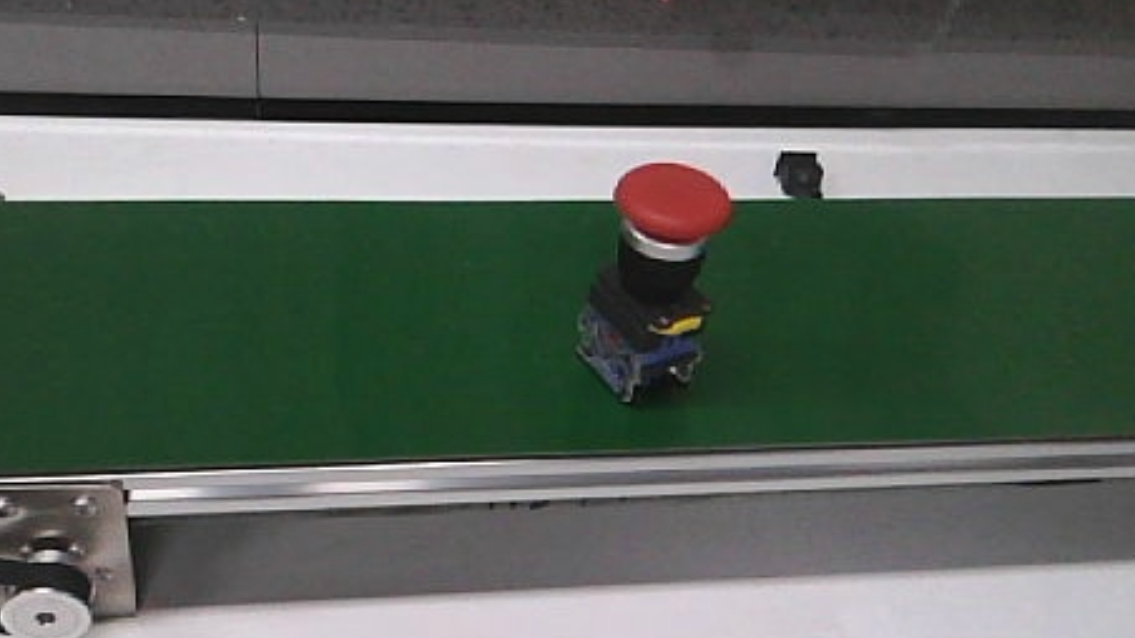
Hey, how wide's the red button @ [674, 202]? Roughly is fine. Around 4 cm, I'd say.
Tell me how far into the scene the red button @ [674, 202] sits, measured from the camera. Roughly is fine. Estimated at 39 cm.
